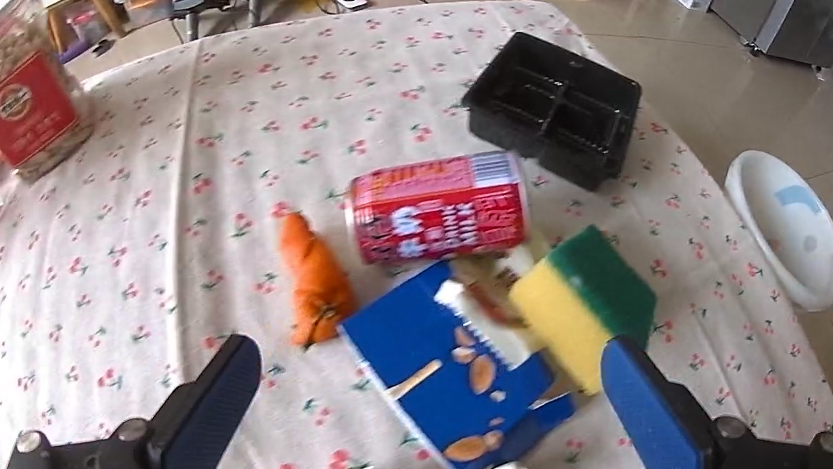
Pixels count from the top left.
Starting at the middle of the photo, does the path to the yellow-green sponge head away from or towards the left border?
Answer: away from
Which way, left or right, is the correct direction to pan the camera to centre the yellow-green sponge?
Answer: right
